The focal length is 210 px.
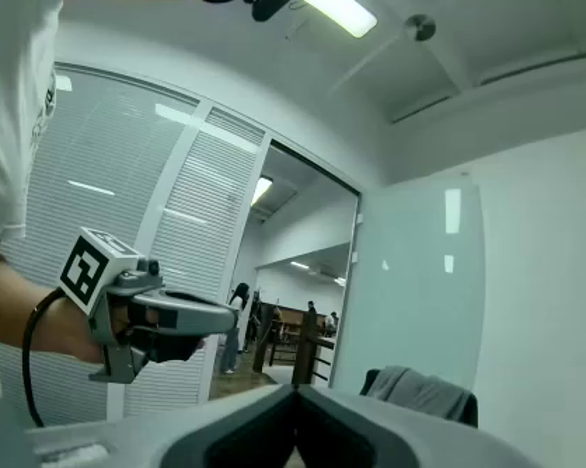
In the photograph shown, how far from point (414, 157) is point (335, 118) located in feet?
3.337

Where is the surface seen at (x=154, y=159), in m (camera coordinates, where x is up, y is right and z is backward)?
(0.475, -0.813, -1.138)

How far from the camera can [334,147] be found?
1931 mm

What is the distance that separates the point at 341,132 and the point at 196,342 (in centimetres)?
223.9

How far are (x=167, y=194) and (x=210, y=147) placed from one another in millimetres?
429

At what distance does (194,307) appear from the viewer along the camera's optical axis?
182 millimetres

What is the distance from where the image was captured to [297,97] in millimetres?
1865

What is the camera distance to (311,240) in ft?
11.180

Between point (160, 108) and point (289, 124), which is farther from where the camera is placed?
point (289, 124)

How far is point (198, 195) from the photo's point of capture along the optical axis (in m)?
1.232

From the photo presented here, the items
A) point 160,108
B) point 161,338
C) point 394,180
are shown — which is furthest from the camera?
point 394,180

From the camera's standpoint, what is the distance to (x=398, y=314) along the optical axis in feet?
4.219

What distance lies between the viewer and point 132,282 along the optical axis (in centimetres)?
18.2

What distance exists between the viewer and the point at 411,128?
2.419 metres

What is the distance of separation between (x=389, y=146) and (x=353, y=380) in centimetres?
259.8

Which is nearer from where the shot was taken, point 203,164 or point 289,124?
point 203,164

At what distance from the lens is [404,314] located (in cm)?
125.6

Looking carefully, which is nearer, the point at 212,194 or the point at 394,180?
the point at 212,194

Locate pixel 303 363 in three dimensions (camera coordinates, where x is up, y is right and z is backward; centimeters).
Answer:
(-172.2, 14.0, -246.7)

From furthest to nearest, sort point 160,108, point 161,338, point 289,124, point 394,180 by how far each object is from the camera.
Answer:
point 394,180
point 289,124
point 160,108
point 161,338

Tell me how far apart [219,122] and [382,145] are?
1860 mm

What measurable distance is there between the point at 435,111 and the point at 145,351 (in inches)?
125.35

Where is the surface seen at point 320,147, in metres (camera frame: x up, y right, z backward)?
(0.762, 0.235, -1.838)
